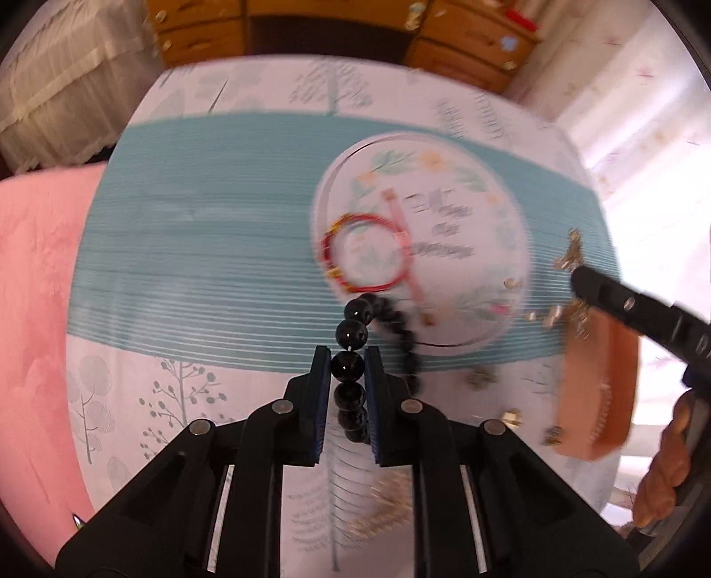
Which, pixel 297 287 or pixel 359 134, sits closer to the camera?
pixel 297 287

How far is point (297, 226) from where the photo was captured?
0.194 metres

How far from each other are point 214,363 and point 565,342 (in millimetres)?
307

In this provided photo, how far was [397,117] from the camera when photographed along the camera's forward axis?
246 millimetres

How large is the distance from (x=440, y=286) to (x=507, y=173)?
173mm

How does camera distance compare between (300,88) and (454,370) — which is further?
(300,88)

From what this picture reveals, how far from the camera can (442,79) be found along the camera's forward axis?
290 millimetres

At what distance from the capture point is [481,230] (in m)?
0.220

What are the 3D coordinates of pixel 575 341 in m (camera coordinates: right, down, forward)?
(0.216, 0.059, 0.187)

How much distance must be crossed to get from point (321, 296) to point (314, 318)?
16 millimetres

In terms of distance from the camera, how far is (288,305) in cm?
17.8

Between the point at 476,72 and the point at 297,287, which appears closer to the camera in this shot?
the point at 297,287

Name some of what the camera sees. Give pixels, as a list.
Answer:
- black bead bracelet (356, 331)

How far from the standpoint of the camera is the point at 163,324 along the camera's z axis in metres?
0.159

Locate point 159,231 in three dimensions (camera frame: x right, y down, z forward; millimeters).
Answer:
(-149, -37, 176)

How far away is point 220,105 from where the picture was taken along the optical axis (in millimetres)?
220

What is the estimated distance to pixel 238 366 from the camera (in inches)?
6.35

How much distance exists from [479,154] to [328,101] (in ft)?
0.561
